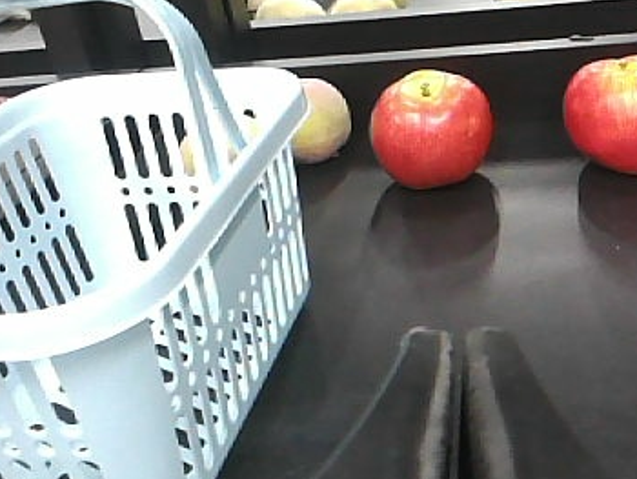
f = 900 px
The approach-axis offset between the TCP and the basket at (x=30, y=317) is 19.7 centimeters.
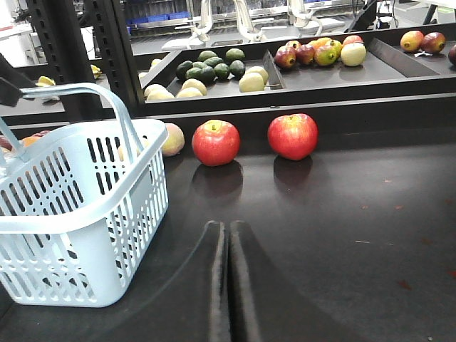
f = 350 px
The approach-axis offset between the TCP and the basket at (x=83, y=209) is 20.5 centimeters.
